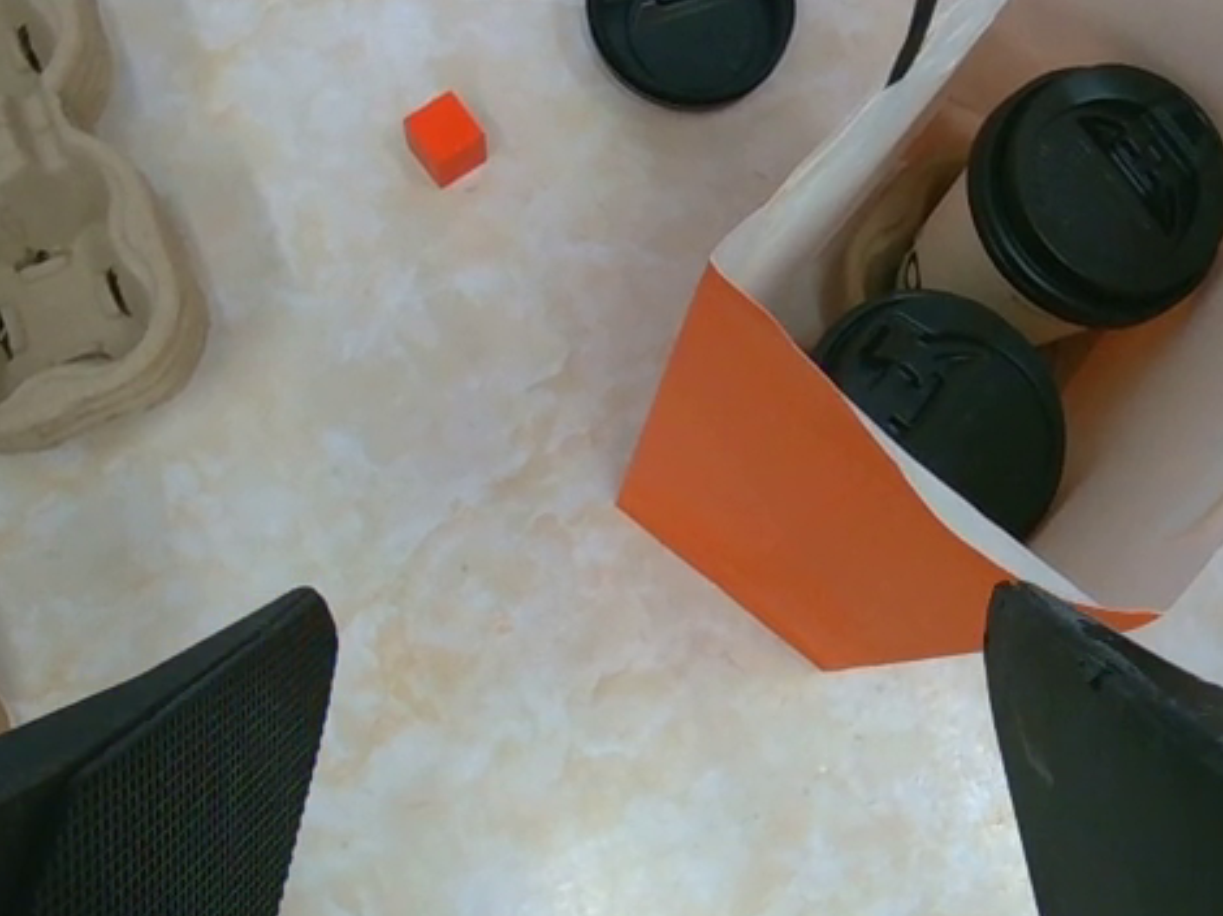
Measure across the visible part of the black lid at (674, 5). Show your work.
Physical span: about 9.2 cm
Endpoints: (586, 5), (792, 5)
Apparent span = 792 - 586 = 206 px
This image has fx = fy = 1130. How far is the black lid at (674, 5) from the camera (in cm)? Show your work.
Depth = focal length * physical span / apparent span = 1130 * 9.2 / 206 = 50.5 cm
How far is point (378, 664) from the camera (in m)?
0.45
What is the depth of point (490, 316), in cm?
48.0
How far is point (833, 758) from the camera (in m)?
0.46
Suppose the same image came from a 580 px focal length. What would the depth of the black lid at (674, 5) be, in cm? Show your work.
Depth = focal length * physical span / apparent span = 580 * 9.2 / 206 = 25.9 cm
